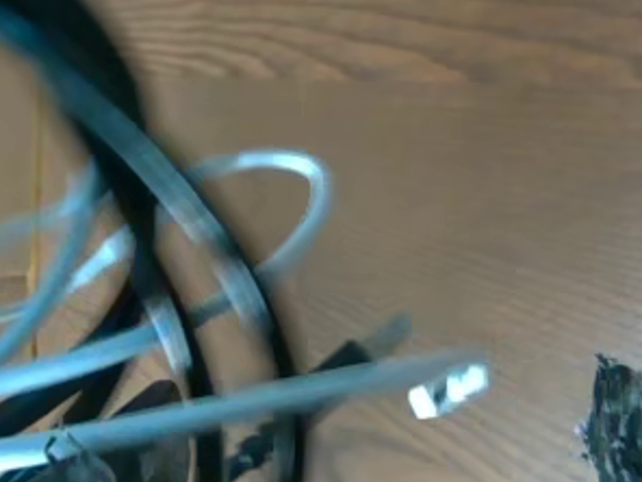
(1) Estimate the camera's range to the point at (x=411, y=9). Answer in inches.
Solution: Approximately 13.4 inches
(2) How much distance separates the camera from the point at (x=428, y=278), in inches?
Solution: Approximately 13.5 inches
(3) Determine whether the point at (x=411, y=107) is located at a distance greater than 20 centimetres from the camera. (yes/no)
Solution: Yes
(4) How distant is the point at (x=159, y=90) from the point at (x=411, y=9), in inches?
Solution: Approximately 11.7 inches
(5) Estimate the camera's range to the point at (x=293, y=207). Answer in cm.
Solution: Approximately 43.3 centimetres
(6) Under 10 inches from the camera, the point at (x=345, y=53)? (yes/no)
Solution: No
